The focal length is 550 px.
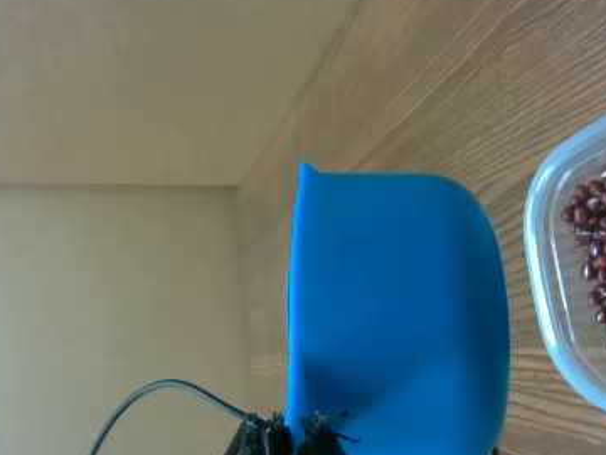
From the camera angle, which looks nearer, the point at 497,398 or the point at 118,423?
the point at 497,398

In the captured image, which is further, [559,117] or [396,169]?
[396,169]

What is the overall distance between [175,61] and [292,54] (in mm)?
144

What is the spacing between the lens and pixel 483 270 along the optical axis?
10.9cm

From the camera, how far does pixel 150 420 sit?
3.660 ft

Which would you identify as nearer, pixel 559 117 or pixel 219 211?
pixel 559 117

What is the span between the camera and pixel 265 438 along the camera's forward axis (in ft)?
0.263

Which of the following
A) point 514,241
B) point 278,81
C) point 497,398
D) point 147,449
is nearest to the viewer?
point 497,398

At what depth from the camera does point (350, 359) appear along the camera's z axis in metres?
0.098

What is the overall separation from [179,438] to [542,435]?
0.938m

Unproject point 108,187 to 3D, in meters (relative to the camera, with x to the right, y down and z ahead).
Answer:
(-0.401, -0.081, 1.128)

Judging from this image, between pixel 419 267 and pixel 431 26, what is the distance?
1.328 feet

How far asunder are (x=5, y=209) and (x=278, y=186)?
54.9 centimetres

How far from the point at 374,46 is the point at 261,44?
161 mm

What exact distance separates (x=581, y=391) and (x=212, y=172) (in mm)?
936

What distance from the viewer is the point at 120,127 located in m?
0.847

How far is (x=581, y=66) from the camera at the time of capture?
31.3cm

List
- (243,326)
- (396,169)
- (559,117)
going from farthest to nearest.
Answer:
(243,326), (396,169), (559,117)

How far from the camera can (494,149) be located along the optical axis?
388 mm

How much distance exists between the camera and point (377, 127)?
564 millimetres

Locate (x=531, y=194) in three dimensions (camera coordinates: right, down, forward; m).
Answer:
(0.104, -0.015, 0.249)

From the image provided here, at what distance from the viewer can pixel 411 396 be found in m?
0.100

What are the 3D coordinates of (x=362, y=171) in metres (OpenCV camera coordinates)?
(0.066, -0.061, 0.605)
